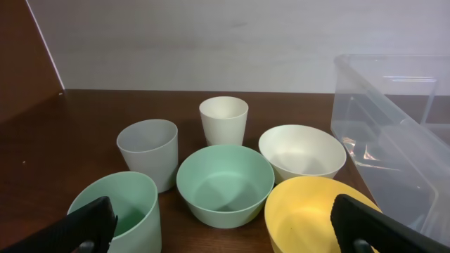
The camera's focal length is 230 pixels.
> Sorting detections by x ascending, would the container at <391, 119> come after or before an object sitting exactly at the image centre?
After.
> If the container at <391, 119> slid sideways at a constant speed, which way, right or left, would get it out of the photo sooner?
Right.
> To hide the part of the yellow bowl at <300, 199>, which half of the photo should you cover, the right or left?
Right.
